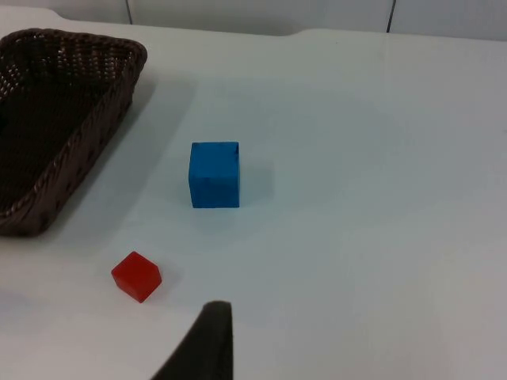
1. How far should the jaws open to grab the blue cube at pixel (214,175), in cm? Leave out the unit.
4.9
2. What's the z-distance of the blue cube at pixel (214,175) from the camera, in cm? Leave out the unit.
46.9
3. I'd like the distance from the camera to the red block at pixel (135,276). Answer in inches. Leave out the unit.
16.7
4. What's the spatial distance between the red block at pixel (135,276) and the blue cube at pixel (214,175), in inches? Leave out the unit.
4.8
